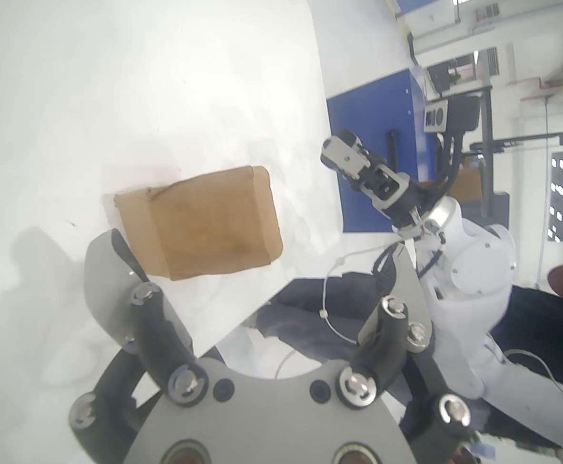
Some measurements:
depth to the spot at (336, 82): 2.203 metres
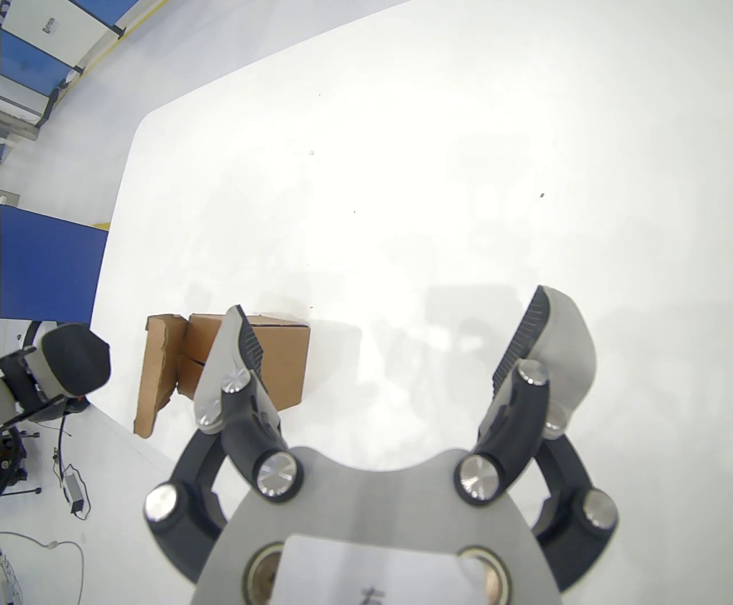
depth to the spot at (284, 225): 0.327 metres
